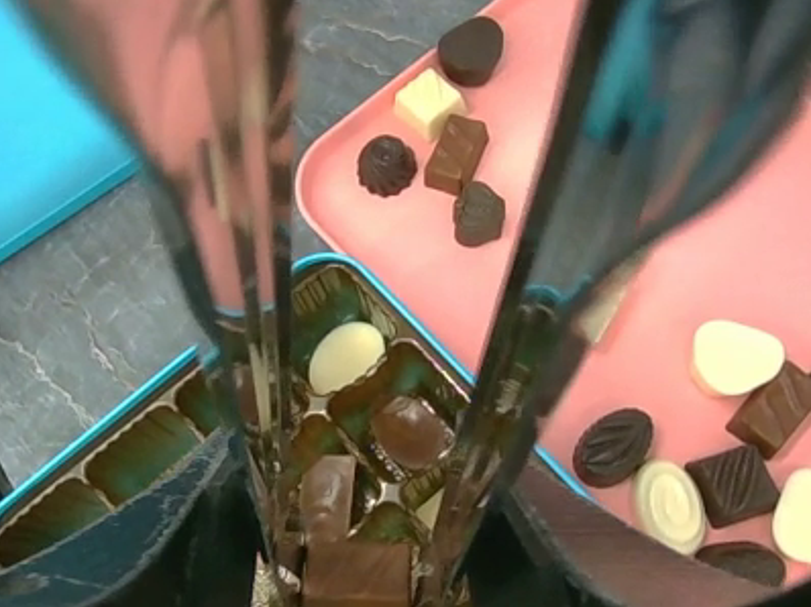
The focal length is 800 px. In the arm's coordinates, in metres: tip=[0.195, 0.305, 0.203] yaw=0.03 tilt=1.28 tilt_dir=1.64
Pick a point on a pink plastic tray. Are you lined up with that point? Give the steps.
Pink plastic tray: pixel (807, 255)
Going straight down, the gripper lands at: (432, 557)
Gap right in the image: about 0.167 m
Gap up in the image: about 0.119 m
Image right, in the arm's axes = (cos(yaw), sin(yaw)) = (cos(0.03), sin(0.03)) = (1.000, 0.030)
Image up, in the arm's axes = (-sin(yaw), cos(yaw)) = (-0.030, 1.000)
Move = gap right * image right + gap up * image up = 0.167 * (1.000, 0.030) + 0.119 * (-0.030, 1.000) = (0.163, 0.124) m
Goal = tip + move = (0.195, 0.305) + (0.163, 0.124) = (0.358, 0.429) m
Length of the move = sqrt(0.163^2 + 0.124^2) = 0.205 m
Lined up (within 0.02 m)? 0.205 >= 0.02, so no
